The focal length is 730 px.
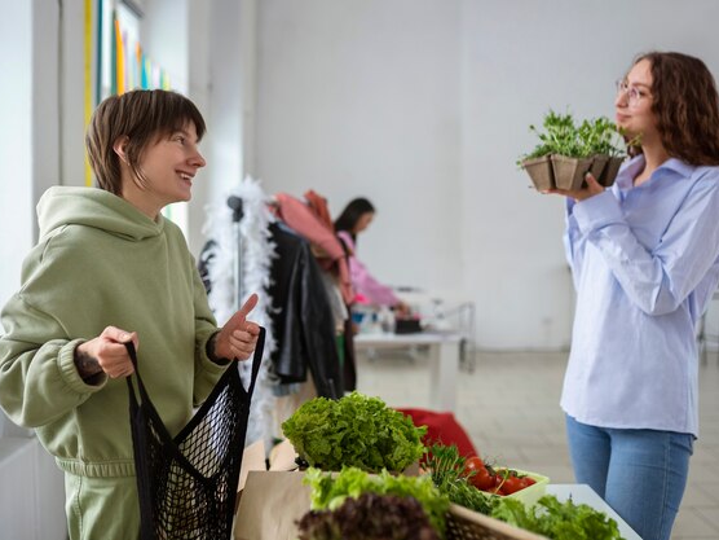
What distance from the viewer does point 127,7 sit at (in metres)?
3.96

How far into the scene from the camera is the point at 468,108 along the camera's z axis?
8.63 meters

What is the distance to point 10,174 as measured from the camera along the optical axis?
1998mm

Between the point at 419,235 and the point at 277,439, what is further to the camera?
the point at 419,235

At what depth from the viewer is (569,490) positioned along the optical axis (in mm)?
1728

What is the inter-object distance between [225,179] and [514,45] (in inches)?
149

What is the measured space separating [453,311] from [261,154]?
2.93 m

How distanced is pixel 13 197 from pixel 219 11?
5.01 metres

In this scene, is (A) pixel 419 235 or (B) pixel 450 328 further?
(A) pixel 419 235

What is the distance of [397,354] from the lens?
27.6 feet

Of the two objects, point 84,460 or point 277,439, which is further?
point 277,439

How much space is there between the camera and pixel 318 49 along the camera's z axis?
28.6ft

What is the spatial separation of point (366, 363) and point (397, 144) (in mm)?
2658

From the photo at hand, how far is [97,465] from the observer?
124 cm

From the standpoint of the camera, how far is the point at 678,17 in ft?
14.3

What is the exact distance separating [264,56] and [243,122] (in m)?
2.15

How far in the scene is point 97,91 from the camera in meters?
2.52

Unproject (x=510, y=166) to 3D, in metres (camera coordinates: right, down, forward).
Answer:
(1.78, -1.22, 8.62)

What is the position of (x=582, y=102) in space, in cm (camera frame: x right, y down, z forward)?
(194, -145, 633)

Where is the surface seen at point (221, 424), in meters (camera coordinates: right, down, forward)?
(-0.23, 0.26, 1.23)

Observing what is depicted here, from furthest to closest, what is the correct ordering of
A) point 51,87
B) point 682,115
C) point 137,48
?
point 137,48 → point 51,87 → point 682,115

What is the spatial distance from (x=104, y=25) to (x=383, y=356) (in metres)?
5.79

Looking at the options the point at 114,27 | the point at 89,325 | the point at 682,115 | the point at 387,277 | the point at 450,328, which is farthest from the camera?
the point at 387,277
